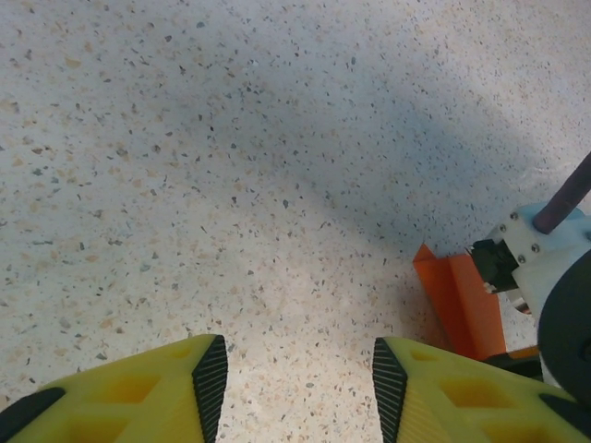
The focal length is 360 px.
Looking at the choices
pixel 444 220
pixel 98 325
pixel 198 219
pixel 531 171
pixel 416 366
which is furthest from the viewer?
pixel 531 171

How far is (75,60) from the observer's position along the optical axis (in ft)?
0.478

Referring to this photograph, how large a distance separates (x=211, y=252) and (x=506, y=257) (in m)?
0.134

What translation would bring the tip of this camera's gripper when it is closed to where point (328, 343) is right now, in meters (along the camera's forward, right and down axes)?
(0.096, 0.016, 0.030)

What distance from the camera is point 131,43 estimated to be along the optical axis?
0.516ft

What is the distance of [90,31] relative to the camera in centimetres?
15.0

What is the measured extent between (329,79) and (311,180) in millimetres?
63

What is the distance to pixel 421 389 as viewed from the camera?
0.064 metres

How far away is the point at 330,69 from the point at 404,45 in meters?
0.073

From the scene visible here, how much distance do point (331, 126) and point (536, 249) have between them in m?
0.119

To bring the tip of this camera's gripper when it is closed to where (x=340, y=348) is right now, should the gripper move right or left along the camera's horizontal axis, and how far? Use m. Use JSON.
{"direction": "right", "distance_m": 0.023}

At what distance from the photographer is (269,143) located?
0.610ft

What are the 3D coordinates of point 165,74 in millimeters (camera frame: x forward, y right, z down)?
(163, -59, -67)

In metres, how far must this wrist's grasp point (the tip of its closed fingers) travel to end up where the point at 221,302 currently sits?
0.079

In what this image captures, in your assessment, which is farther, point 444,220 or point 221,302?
point 444,220

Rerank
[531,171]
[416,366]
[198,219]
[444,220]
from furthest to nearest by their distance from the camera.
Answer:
[531,171], [444,220], [198,219], [416,366]

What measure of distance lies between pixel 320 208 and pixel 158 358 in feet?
0.440

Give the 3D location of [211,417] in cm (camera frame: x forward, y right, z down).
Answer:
(8.4, -2.0, 4.6)

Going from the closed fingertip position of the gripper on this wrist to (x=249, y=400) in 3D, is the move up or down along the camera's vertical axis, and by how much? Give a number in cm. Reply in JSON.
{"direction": "down", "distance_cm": 4.8}

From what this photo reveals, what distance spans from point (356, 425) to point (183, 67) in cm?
20.3

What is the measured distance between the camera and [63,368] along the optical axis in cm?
13.1

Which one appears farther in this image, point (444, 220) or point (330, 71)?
point (444, 220)

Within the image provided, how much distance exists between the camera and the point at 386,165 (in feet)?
0.740

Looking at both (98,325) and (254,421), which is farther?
(254,421)

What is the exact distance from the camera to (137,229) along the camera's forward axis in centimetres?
15.0

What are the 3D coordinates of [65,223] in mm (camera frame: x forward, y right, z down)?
(137, -89, 1)

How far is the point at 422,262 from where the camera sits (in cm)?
23.1
